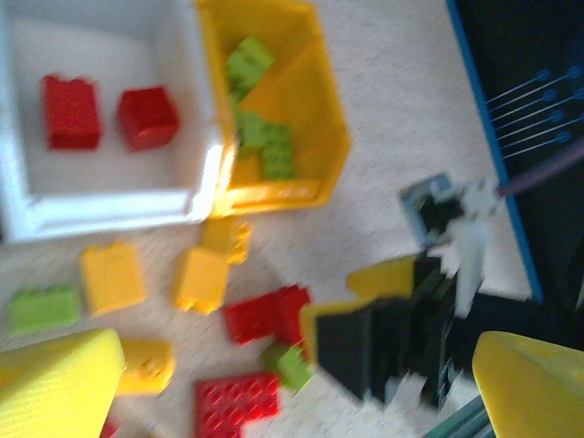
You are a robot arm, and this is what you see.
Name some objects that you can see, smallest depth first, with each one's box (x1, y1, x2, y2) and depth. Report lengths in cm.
green toy brick: [9, 286, 81, 336], 19.8 cm
yellow toy brick: [299, 300, 370, 363], 22.4 cm
yellow toy brick: [81, 242, 146, 316], 22.4 cm
yellow toy brick: [116, 339, 176, 395], 22.4 cm
red toy brick: [42, 75, 102, 151], 22.8 cm
red toy brick: [117, 87, 180, 151], 24.8 cm
red toy brick: [194, 372, 279, 438], 25.4 cm
yellow toy brick: [172, 247, 229, 314], 25.7 cm
yellow toy brick: [201, 216, 252, 264], 27.8 cm
green toy brick: [261, 342, 312, 392], 27.8 cm
red toy brick: [223, 294, 276, 345], 27.8 cm
yellow toy brick: [346, 255, 418, 299], 28.0 cm
white plastic bin: [0, 0, 224, 242], 29.2 cm
green toy brick: [238, 112, 267, 158], 30.4 cm
yellow plastic bin: [197, 0, 349, 217], 34.0 cm
green toy brick: [261, 123, 296, 180], 34.1 cm

